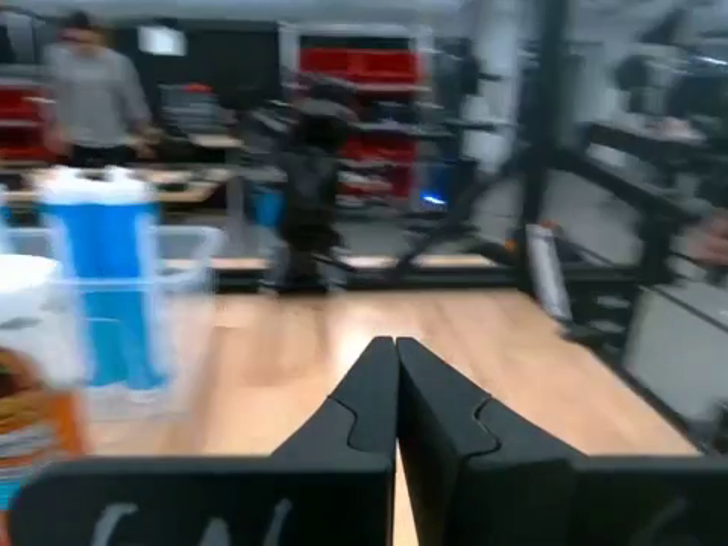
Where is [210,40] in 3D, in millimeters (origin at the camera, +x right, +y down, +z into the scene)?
(-1321, -1992, 4165)

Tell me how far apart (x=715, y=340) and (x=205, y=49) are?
13.940 ft

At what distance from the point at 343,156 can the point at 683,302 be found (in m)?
3.330

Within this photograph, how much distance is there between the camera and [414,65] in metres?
4.324

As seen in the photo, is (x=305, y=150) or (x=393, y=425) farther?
(x=305, y=150)

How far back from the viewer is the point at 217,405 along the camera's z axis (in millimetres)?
491

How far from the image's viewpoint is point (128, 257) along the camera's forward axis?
43.5cm

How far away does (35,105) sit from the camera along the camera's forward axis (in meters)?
4.003

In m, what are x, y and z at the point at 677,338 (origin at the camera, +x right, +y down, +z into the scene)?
(1.692, 0.358, 2.678)

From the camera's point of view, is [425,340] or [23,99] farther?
[23,99]

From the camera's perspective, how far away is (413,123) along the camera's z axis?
4.367 m

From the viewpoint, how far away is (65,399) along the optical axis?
21.9 cm

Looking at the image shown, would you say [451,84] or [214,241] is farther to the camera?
[451,84]

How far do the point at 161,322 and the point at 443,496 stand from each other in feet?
1.330

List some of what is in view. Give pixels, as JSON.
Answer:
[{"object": "person", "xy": [97, 91]}]

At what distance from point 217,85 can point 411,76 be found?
1704 millimetres

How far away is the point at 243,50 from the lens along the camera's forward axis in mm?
4229

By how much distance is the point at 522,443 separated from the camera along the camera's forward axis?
0.062 m
